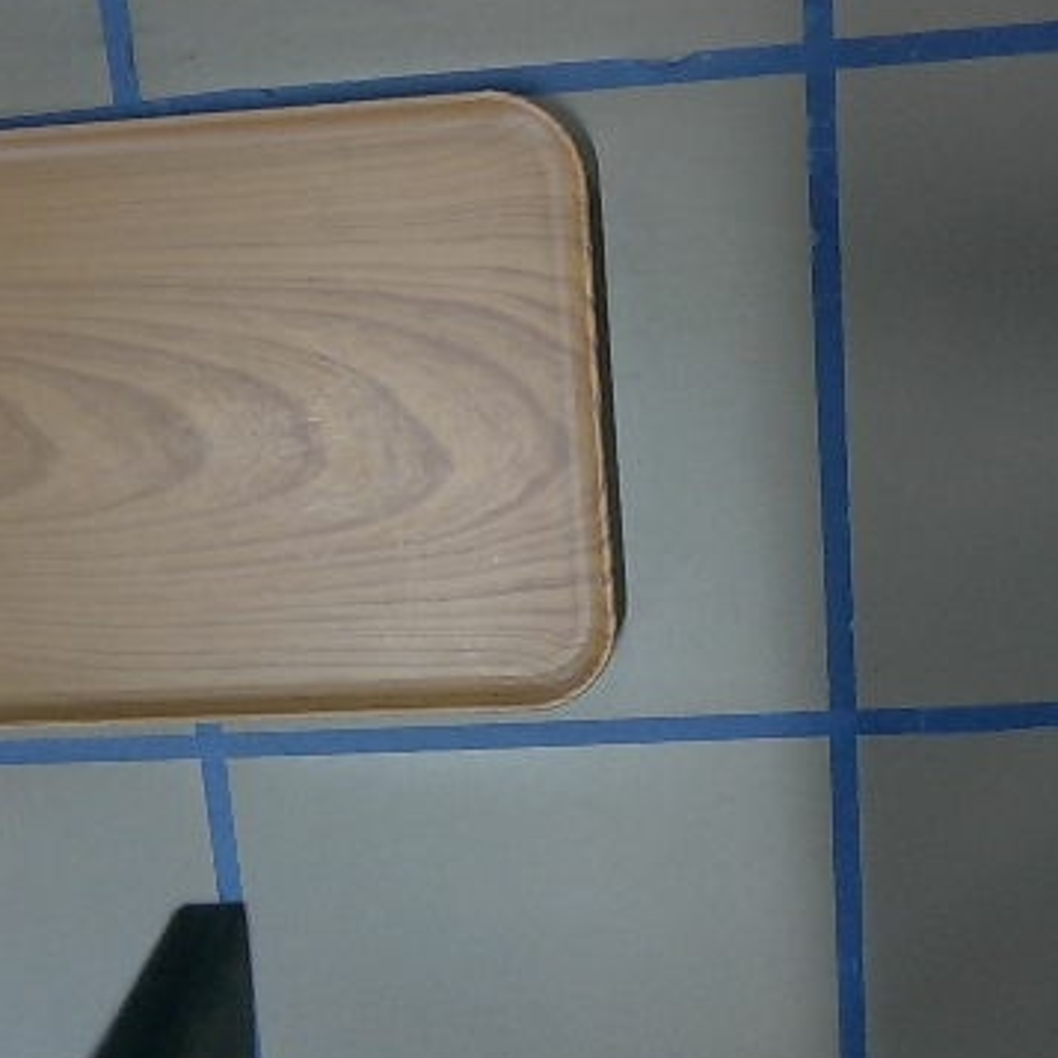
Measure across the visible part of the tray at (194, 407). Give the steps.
Actual size ≈ 22.7 cm
Edges: (161, 120), (204, 717)
Apparent size = √((204 - 161)² + (717 - 120)²) = 599 px
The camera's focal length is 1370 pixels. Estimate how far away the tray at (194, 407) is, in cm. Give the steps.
Depth = focal length × actual size / apparent size = 1370 × 22.7 / 599 = 51.9 cm
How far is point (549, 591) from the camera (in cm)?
51.2
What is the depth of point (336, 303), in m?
0.498
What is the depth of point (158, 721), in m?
0.539
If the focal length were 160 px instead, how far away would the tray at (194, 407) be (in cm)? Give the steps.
Depth = focal length × actual size / apparent size = 160 × 22.7 / 599 = 6.1 cm
